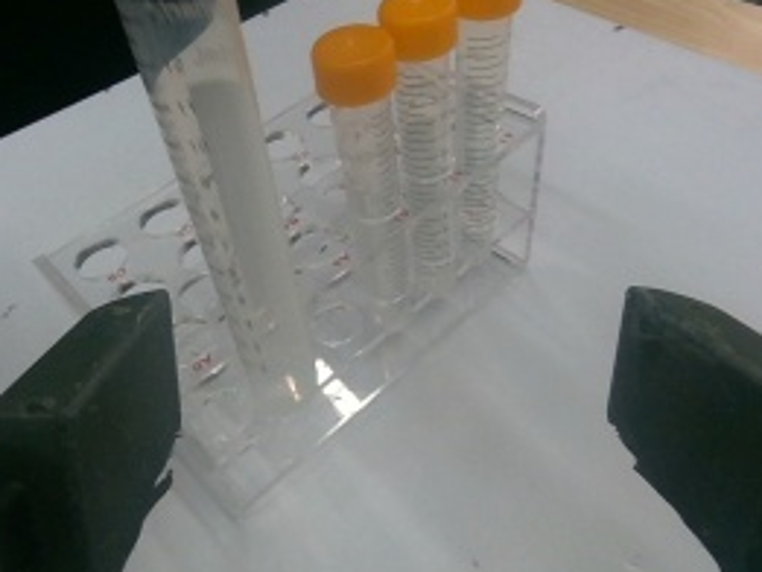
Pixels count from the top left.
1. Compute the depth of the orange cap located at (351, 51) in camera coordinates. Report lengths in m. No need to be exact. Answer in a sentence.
Measured from the camera, the orange cap located at (351, 51) is 0.15 metres away.
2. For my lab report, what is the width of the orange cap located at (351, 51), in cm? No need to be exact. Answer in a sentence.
The breadth of the orange cap located at (351, 51) is about 2 centimetres.
